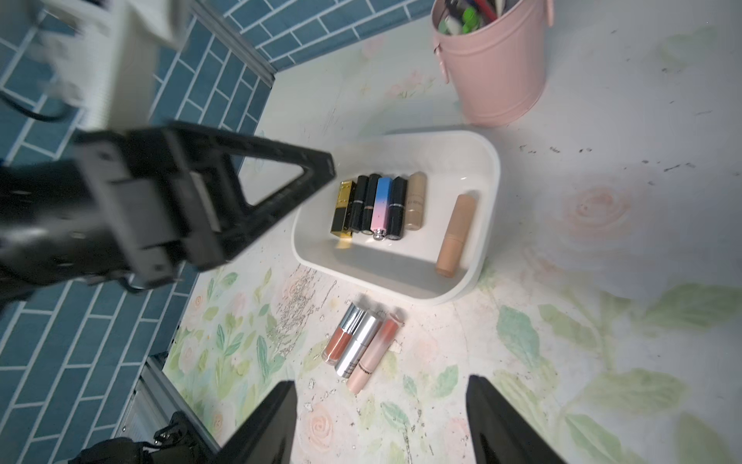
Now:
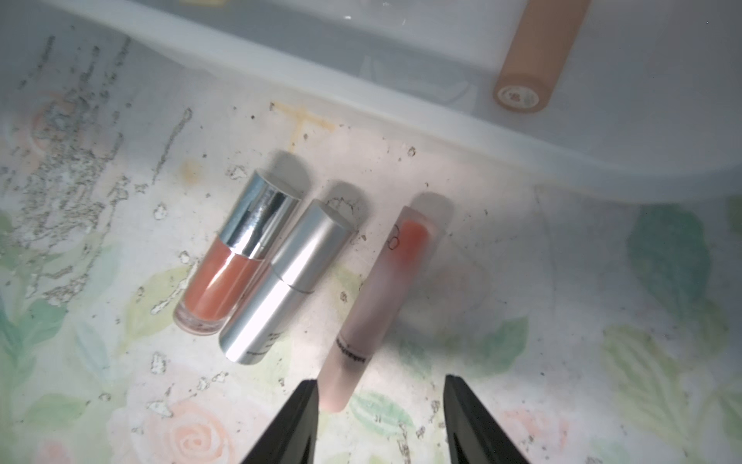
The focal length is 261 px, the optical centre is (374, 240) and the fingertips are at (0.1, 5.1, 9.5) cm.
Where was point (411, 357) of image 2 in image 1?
[408, 384]
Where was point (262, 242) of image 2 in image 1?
[353, 327]
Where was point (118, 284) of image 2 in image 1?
[304, 347]
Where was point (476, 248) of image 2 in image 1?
[432, 331]
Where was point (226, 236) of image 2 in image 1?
[341, 325]
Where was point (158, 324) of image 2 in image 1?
[314, 364]
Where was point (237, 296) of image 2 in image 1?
[342, 349]
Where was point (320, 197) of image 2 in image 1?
[373, 309]
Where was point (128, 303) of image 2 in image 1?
[305, 355]
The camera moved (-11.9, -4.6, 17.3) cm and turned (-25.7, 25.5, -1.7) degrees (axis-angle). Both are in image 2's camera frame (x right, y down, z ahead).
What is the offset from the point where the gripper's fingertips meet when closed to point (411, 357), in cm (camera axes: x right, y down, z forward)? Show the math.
Same point in image 1: (408, 384)
Lens distortion: small
Corrected for the turn = (408, 384) rotated by (25.7, -25.5, 1.7) degrees = (288, 255)
Disparity in x = 288 - 411 = -123 px
Pixels from centre = 288 - 374 = -86 px
Depth = (focal length × move right - pixels from centre × move ahead) / disparity = (261 × (-11.9) - (-86) × 17.3) / (-123) = (-3105.9 - (-1487.8)) / (-123) = -1618.1 / (-123) = 13.2 cm
Right of the camera ≈ 1.9 cm
Down from the camera ≈ 5.5 cm
From the fingertips = (right, down, depth) - fingertips = (1.9, 5.5, 13.2) - (0.1, 5.1, 9.5) = (1.8, 0.4, 3.7) cm
Between the fingers? no
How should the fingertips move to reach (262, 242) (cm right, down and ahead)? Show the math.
Same point in image 1: (353, 327)
Lens distortion: small, but non-square pixels can throw off triangulation
Depth ≈ 11.5 cm
Right of the camera = (x - centre x) × depth / focal length = (262 - 374) × 11.5 / 261 = -4.9 cm
Down from the camera = (y - centre y) × depth / focal length = (242 - 240) × 11.5 / 261 = 0.1 cm
From the fingertips = (right, down, depth) - fingertips = (-4.9, 0.1, 11.5) - (0.1, 5.1, 9.5) = (-5.0, -5.0, 2.0) cm
Between the fingers? no
